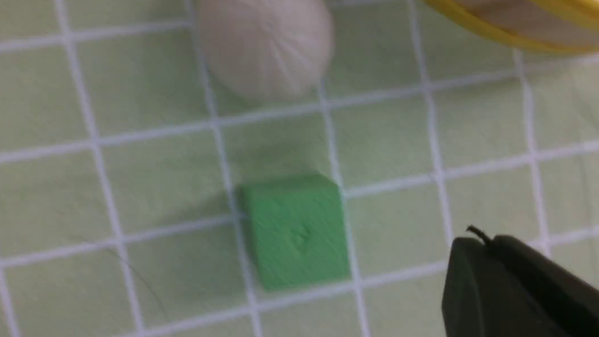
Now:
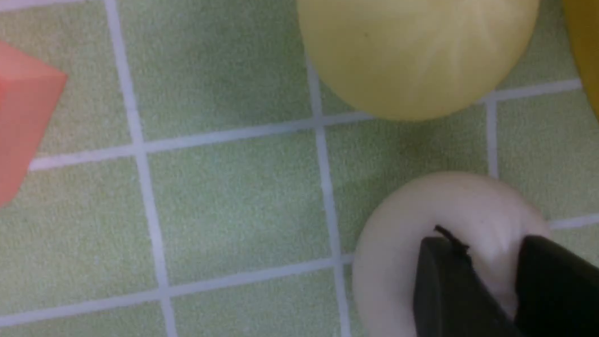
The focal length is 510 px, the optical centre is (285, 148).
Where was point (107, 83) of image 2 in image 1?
out of view
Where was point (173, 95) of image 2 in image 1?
out of view
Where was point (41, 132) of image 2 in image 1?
out of view
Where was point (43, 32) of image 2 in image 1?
out of view
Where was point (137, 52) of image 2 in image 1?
out of view
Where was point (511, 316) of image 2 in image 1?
on the gripper
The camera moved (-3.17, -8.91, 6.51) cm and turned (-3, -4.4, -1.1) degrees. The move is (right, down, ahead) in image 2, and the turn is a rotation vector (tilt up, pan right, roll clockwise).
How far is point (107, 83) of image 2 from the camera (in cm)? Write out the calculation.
In image 1: out of view, so can't triangulate
Depth ≈ 13.1 cm
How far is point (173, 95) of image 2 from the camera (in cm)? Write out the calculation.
In image 1: out of view, so can't triangulate
Depth ≈ 13.4 cm
